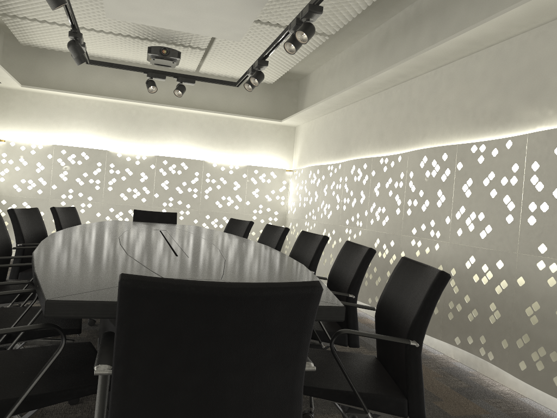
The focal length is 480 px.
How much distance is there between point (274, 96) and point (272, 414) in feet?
19.6

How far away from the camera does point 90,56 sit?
597 centimetres

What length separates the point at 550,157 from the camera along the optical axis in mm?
2448

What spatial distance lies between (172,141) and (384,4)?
3285mm

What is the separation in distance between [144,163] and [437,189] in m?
3.92

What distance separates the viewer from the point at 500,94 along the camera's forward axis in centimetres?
294

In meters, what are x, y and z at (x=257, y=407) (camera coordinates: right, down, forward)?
(-0.04, 0.42, 1.03)

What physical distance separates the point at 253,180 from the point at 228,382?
18.6 ft

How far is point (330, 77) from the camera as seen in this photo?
18.5 ft

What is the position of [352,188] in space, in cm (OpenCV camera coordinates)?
(72, -20, 466)

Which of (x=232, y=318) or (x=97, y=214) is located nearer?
(x=232, y=318)

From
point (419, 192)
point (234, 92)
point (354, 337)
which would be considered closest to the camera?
point (354, 337)

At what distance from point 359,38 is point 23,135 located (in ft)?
13.4

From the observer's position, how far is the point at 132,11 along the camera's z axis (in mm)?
3317

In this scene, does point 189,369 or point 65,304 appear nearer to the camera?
point 189,369

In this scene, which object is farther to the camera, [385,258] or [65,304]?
[385,258]

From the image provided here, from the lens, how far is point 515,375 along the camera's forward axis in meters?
2.56

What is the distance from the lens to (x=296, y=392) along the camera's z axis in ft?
3.51

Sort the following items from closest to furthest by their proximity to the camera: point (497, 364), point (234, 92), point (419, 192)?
1. point (497, 364)
2. point (419, 192)
3. point (234, 92)

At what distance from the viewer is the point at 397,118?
4088 mm

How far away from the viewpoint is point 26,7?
14.2 feet

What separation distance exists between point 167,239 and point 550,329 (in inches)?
81.9

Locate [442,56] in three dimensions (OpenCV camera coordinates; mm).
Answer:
(1129, -1047, 3321)
